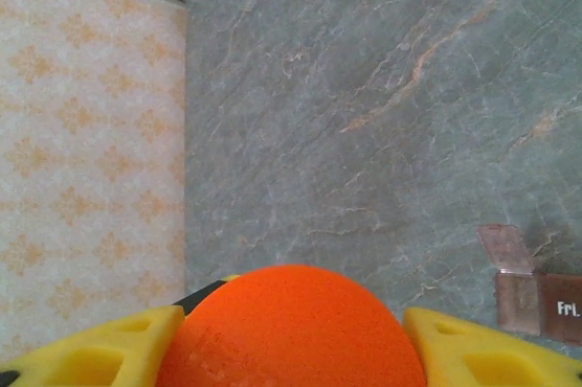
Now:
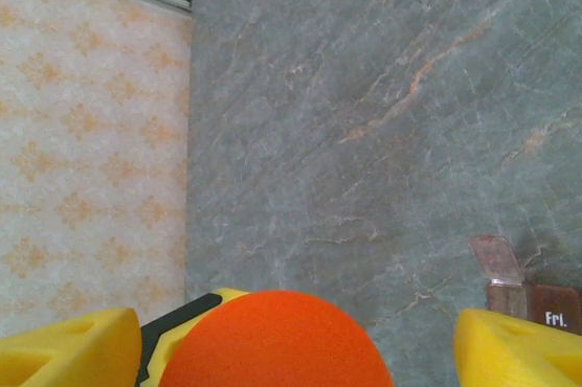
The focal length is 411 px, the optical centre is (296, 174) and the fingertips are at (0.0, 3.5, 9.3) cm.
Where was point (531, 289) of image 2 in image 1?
[541, 278]
